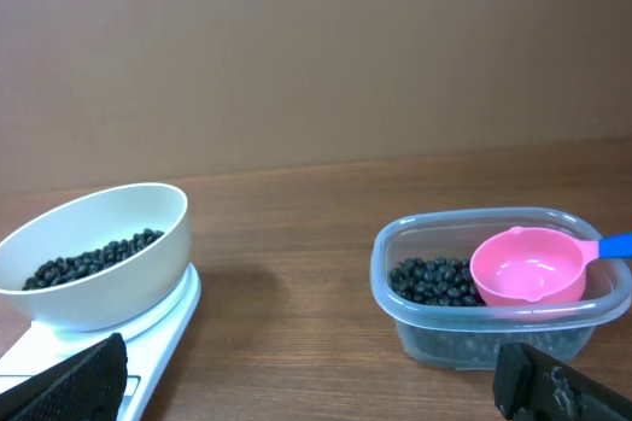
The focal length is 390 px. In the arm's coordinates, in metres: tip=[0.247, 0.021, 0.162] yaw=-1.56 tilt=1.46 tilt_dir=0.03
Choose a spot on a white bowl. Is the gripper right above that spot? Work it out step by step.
White bowl: pixel (94, 302)
Spot straight below the gripper: below the image
Error right in the image ≈ -0.179 m
Error up in the image ≈ 0.146 m
Image right, in the arm's axes = (cos(yaw), sin(yaw)) = (cos(-1.56), sin(-1.56)) = (0.011, -1.000)
Image up, in the arm's axes = (-sin(yaw), cos(yaw)) = (1.000, 0.011)
Move = error right × image right + error up × image up = -0.179 × (0.011, -1.000) + 0.146 × (1.000, 0.011) = (0.144, 0.181) m
Goal = tip + move = (0.247, 0.021) + (0.144, 0.181) = (0.391, 0.202) m
Length of the move = √(0.144² + 0.181²) = 0.231 m
Lined up (within 0.02 m)? 0.231 ≥ 0.02, so no
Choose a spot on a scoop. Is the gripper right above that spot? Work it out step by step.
Scoop: pixel (531, 261)
Spot straight below the gripper: below the image
Error right in the image ≈ 0.144 m
Error up in the image ≈ 0.174 m
Image right, in the arm's axes = (cos(yaw), sin(yaw)) = (cos(-1.56), sin(-1.56)) = (0.011, -1.000)
Image up, in the arm's axes = (-sin(yaw), cos(yaw)) = (1.000, 0.011)
Move = error right × image right + error up × image up = 0.144 × (0.011, -1.000) + 0.174 × (1.000, 0.011) = (0.176, -0.142) m
Goal = tip + move = (0.247, 0.021) + (0.176, -0.142) = (0.423, -0.121) m
Length of the move = √(0.176² + (-0.142)²) = 0.226 m
Lined up (within 0.02 m)? 0.226 ≥ 0.02, so no
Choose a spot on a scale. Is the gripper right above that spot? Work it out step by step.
Scale: pixel (150, 332)
Spot straight below the gripper: below the image
Error right in the image ≈ -0.166 m
Error up in the image ≈ 0.166 m
Image right, in the arm's axes = (cos(yaw), sin(yaw)) = (cos(-1.56), sin(-1.56)) = (0.011, -1.000)
Image up, in the arm's axes = (-sin(yaw), cos(yaw)) = (1.000, 0.011)
Move = error right × image right + error up × image up = -0.166 × (0.011, -1.000) + 0.166 × (1.000, 0.011) = (0.164, 0.168) m
Goal = tip + move = (0.247, 0.021) + (0.164, 0.168) = (0.411, 0.189) m
Length of the move = √(0.164² + 0.168²) = 0.235 m
Lined up (within 0.02 m)? 0.235 ≥ 0.02, so no
